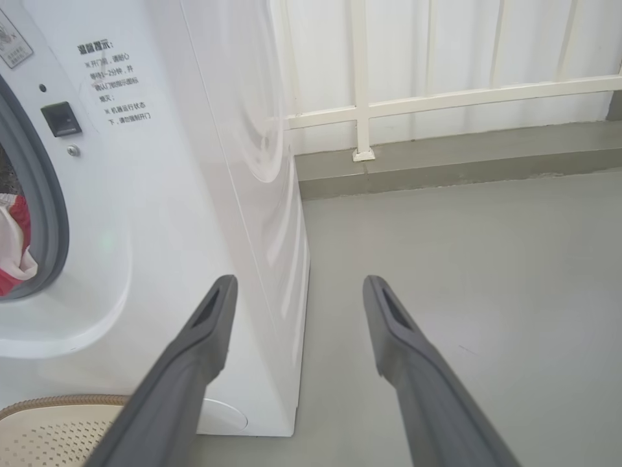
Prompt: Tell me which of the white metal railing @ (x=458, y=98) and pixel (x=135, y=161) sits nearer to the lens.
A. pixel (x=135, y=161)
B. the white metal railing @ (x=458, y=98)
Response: A

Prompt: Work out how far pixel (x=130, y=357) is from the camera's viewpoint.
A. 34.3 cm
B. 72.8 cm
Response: A

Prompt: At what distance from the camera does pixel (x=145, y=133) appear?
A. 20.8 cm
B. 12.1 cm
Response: A

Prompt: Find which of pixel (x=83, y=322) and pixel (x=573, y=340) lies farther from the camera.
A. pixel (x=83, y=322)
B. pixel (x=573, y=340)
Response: B

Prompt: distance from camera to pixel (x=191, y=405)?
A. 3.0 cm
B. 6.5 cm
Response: B

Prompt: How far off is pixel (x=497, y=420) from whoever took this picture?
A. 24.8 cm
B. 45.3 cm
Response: B

